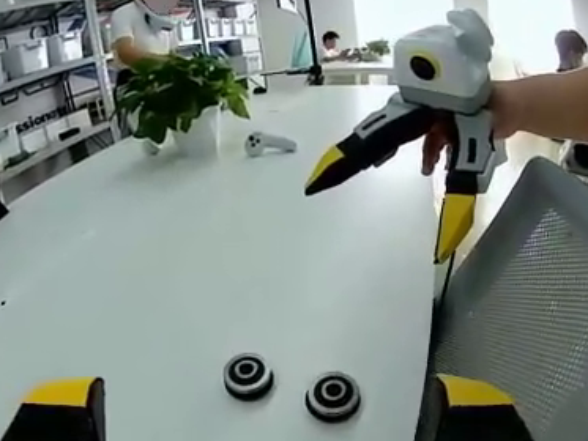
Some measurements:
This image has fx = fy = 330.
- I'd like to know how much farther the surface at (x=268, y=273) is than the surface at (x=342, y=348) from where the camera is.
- 0.114 m
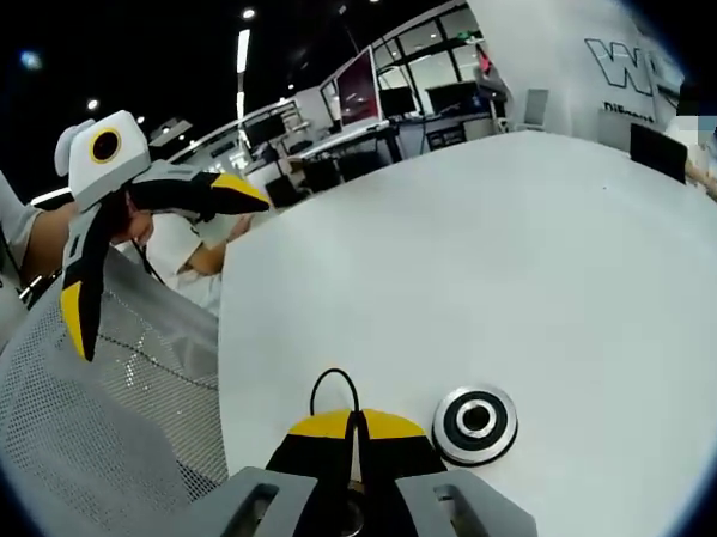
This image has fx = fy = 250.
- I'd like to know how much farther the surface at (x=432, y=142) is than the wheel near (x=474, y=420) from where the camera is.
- 1.729 m
